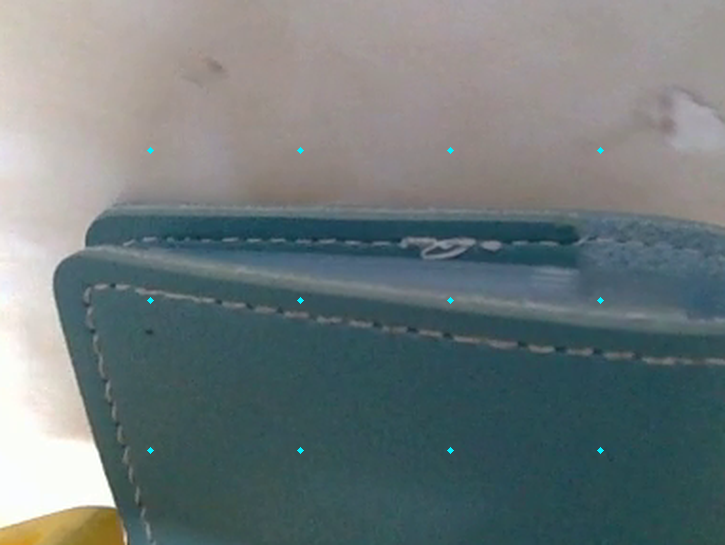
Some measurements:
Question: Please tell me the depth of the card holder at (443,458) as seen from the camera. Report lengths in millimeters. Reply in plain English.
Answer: The depth is 71 millimeters.

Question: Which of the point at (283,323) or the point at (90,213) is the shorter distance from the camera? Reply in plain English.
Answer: That would be the point at (283,323).

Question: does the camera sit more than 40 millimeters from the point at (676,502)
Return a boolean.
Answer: true

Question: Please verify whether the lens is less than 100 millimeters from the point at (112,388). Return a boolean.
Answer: true

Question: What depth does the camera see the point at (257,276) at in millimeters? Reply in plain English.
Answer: Roughly 71 millimeters.

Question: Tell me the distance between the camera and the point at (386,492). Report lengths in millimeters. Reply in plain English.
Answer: Somewhere near 74 millimeters.

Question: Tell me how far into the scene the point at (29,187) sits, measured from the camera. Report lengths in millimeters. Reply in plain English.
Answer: It's about 94 millimeters away.

